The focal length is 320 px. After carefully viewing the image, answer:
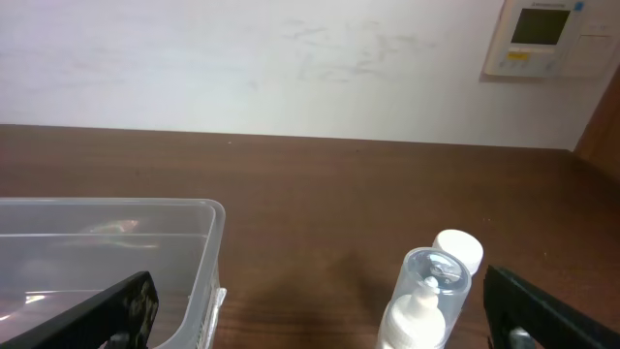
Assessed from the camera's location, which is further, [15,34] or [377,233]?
[15,34]

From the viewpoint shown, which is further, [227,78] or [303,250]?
[227,78]

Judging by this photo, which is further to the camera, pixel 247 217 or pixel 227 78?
pixel 227 78

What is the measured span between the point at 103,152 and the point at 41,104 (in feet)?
0.633

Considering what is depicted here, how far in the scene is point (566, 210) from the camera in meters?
0.446

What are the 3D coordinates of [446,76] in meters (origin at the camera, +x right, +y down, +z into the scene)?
(0.254, -0.178, 0.572)

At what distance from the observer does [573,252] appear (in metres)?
0.368

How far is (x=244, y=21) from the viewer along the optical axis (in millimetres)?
533

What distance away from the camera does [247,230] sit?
1.230ft

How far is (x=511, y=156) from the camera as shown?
1.964 ft

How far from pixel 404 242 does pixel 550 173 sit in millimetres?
369

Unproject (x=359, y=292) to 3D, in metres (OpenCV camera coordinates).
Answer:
(0.051, 0.115, 0.304)

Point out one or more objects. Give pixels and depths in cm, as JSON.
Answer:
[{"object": "thermostat", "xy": [547, 36], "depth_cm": 52.7}]

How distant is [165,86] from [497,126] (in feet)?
2.110

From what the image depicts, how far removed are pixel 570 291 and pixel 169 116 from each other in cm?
65.0

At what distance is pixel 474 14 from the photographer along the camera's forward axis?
52.2 centimetres

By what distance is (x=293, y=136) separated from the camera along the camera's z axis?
2.050 ft

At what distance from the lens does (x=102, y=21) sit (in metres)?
0.524
